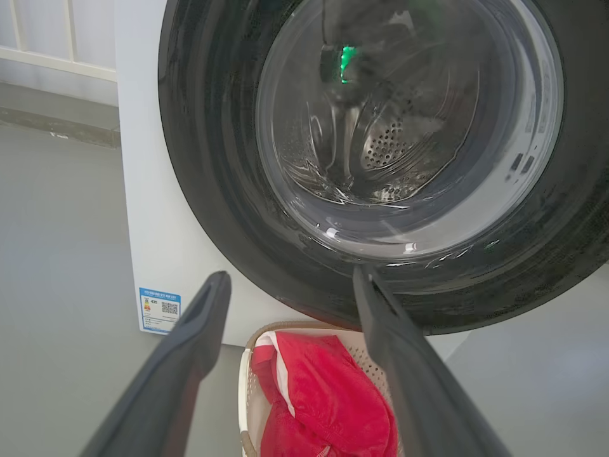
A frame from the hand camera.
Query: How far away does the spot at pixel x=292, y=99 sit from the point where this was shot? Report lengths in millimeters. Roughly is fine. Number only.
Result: 344
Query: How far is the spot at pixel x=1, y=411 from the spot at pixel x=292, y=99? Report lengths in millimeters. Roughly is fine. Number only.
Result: 533
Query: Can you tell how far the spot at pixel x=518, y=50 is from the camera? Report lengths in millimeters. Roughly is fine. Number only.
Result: 299
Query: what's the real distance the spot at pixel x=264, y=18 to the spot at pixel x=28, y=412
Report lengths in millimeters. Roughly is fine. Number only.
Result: 546
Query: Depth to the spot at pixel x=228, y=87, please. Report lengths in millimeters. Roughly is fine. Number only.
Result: 295
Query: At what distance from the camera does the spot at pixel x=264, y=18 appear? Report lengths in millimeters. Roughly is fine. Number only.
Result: 271
